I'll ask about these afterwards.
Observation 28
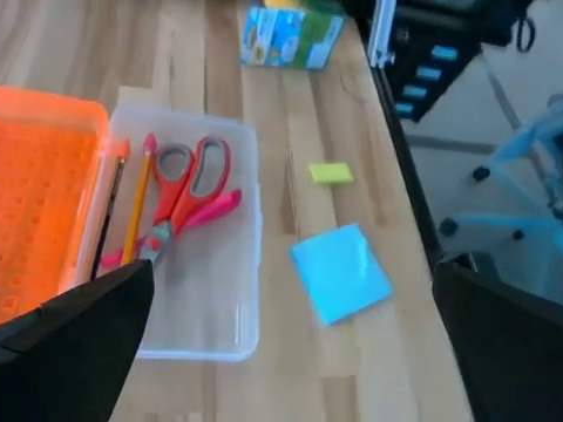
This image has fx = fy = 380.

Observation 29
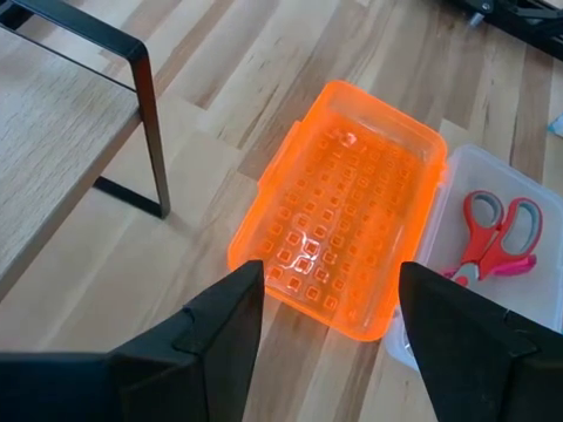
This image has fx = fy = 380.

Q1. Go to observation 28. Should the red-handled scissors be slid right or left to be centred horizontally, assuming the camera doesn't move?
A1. right

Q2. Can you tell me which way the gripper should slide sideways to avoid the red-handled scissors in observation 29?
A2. left

